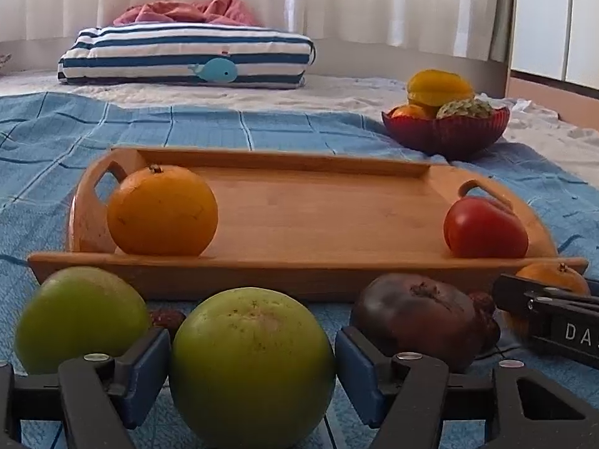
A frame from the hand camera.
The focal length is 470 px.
> How much distance separates the camera from the large orange at (x=162, y=211)?
[a] 5.9 centimeters [b] 2.8 centimeters [c] 25.4 centimeters [d] 12.2 centimeters
[c]
> Can you estimate how wide the large orange at (x=162, y=211) actually is?
[a] 14.4 centimeters [b] 6.5 centimeters [c] 31.5 centimeters
[b]
> Tell me the distance from the camera to the red tomato at (x=484, y=227).
[a] 57.5 centimeters [b] 29.0 centimeters
[b]
